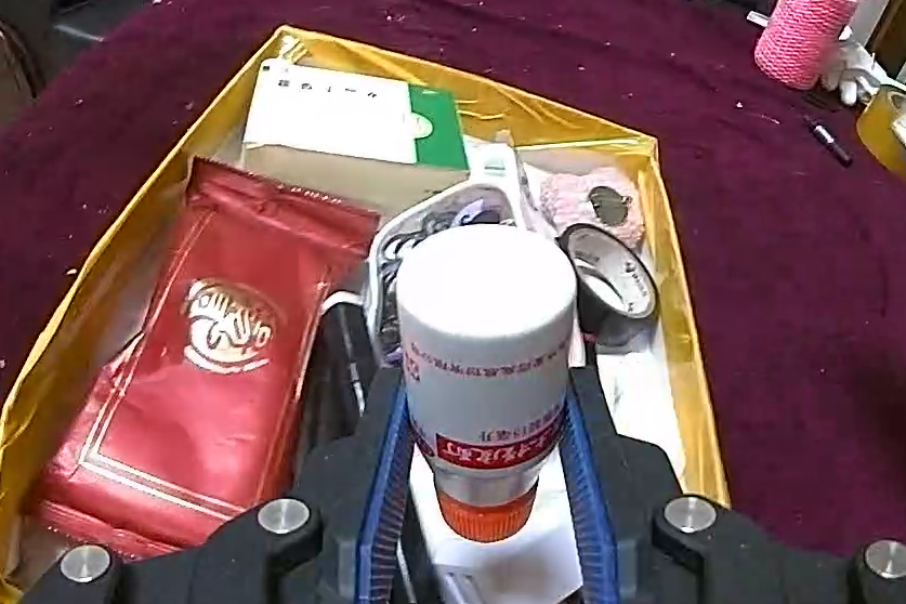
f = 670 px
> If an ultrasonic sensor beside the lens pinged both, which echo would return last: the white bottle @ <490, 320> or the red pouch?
the red pouch
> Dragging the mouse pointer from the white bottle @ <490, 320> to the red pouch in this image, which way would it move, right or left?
left
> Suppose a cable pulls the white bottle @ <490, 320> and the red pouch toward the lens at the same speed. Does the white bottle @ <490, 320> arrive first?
yes
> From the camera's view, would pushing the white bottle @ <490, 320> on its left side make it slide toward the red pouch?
no
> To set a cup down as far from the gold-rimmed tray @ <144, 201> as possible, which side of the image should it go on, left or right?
right
